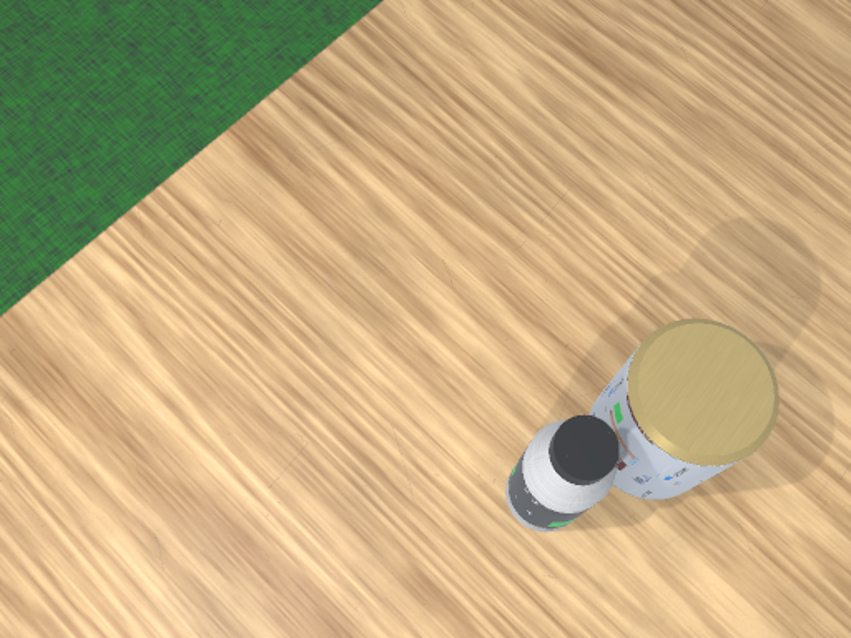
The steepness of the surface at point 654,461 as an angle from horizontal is 90 deg.
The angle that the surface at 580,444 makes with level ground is 0 deg.
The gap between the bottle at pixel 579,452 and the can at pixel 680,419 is 0.5 inches.
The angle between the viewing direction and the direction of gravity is 20 deg.
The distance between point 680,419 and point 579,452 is 2.3 inches.
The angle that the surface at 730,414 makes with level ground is 0 deg.
